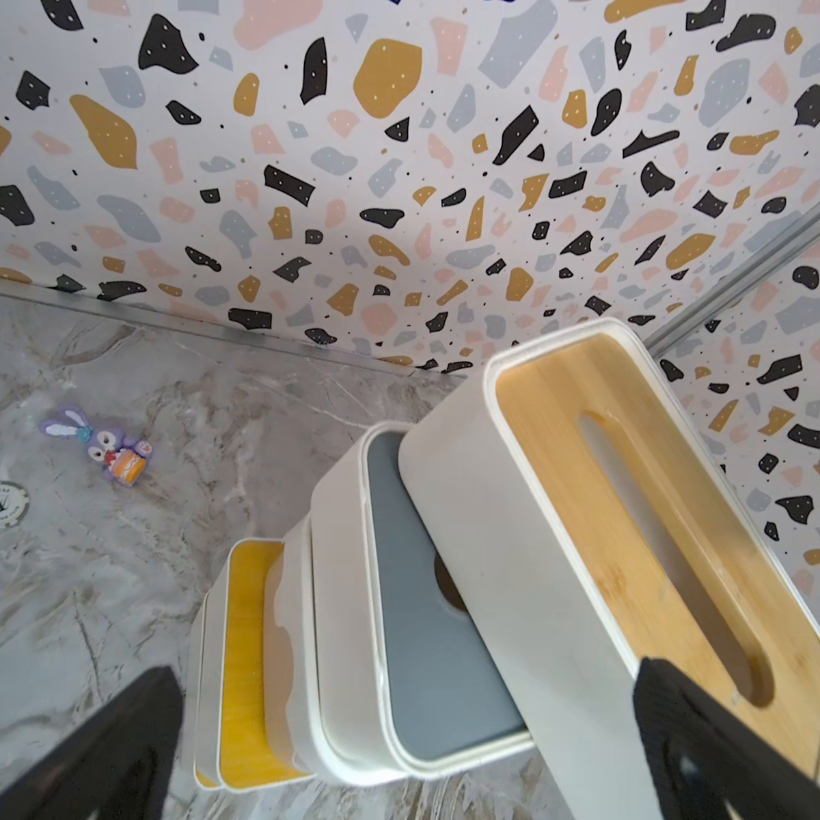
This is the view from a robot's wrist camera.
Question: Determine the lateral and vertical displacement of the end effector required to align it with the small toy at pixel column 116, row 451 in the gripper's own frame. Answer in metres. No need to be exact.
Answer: Shift 0.28 metres to the left and 0.13 metres down.

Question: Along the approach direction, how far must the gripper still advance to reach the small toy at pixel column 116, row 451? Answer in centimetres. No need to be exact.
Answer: 32 centimetres forward.

